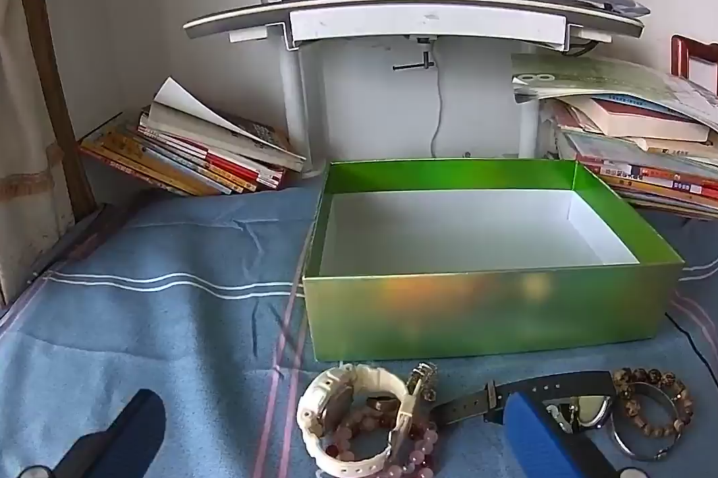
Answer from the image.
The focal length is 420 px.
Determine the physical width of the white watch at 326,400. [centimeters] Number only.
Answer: 6.3
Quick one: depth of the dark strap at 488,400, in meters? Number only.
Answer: 0.222
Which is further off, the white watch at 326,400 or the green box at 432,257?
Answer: green box
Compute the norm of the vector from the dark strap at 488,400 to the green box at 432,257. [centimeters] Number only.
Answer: 18.4
